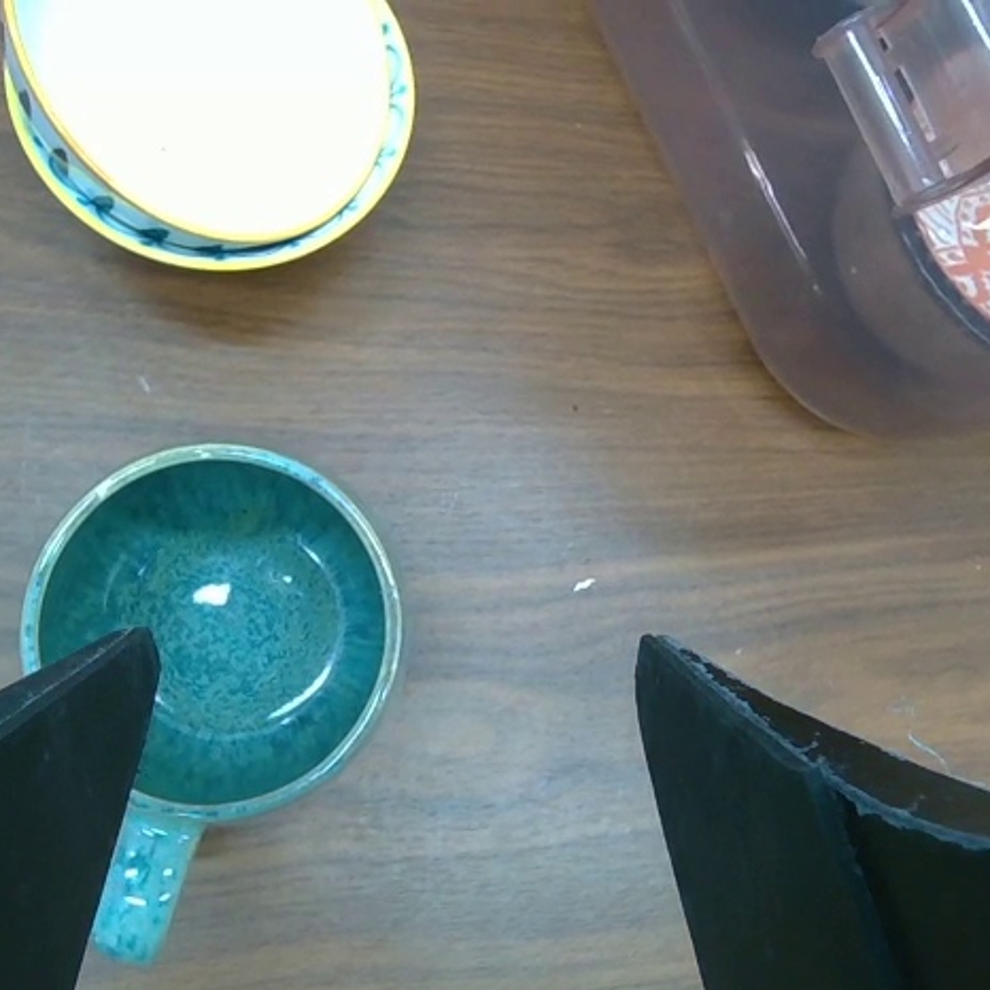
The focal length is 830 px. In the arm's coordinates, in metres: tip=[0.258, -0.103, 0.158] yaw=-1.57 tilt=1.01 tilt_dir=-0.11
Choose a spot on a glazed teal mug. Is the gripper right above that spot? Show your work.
Glazed teal mug: pixel (228, 551)
Spot straight below the gripper: (344, 650)
Offset right in the image ≈ -0.039 m
Offset up in the image ≈ 0.033 m
Image right, in the arm's axes = (cos(yaw), sin(yaw)) = (cos(-1.57), sin(-1.57)) = (0.001, -1.000)
Image up, in the arm's axes = (-sin(yaw), cos(yaw)) = (1.000, 0.001)
Move = offset right * image right + offset up * image up = -0.039 * (0.001, -1.000) + 0.033 * (1.000, 0.001) = (0.033, 0.039) m
Goal = tip + move = (0.258, -0.103) + (0.033, 0.039) = (0.291, -0.064) m
Length of the move = sqrt(0.033^2 + 0.039^2) = 0.051 m
Lined up (within 0.02 m)? 0.051 >= 0.02, so no
